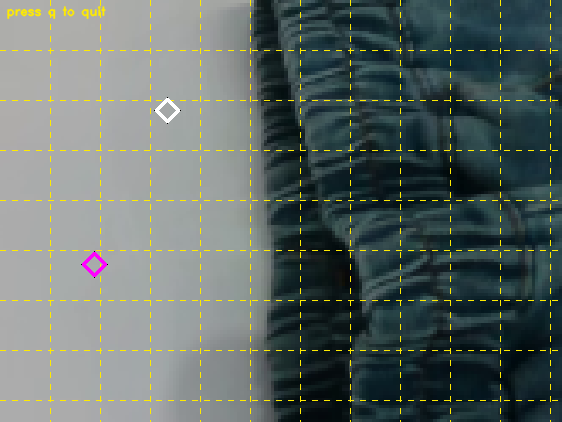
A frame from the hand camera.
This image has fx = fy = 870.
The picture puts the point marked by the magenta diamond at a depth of 11.2 in.
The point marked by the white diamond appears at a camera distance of 12.6 in.
